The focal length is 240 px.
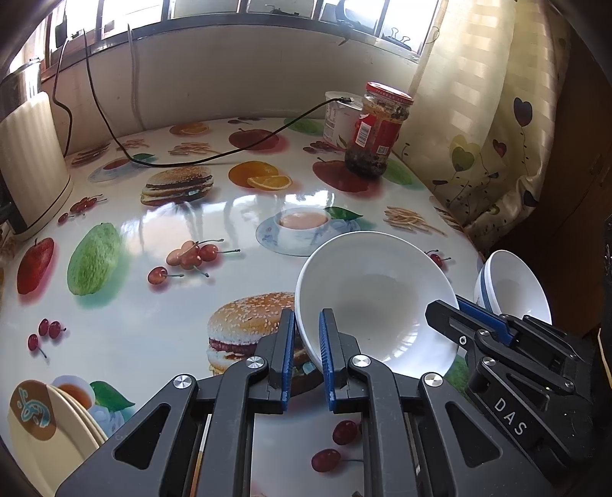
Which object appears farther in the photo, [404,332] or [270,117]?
[270,117]

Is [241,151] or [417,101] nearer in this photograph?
[241,151]

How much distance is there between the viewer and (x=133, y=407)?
4.25 inches

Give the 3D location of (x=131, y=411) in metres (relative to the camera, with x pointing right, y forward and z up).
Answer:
(-0.123, 0.105, -0.111)

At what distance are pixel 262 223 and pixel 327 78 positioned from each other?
37.1cm

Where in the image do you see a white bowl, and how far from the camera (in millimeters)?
(378, 302), 168 millimeters

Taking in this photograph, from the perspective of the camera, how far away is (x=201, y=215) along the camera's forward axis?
225 millimetres

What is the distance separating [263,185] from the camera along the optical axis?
0.884ft

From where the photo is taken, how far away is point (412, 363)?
0.429 ft

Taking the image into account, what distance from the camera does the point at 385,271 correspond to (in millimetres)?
165

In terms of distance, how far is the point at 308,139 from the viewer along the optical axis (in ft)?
1.227

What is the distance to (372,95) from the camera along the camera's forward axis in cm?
23.7

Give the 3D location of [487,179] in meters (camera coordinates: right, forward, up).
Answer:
(0.418, 0.394, 0.175)

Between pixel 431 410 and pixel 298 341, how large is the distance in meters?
0.125

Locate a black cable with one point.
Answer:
[191,163]

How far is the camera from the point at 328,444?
0.403 feet

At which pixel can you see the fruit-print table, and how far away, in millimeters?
(153,306), 159 millimeters

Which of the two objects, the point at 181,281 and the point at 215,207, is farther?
the point at 215,207

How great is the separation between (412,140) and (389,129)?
0.676 ft

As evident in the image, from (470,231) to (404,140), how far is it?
24.8cm

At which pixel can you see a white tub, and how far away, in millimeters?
(338, 119), 322 millimeters
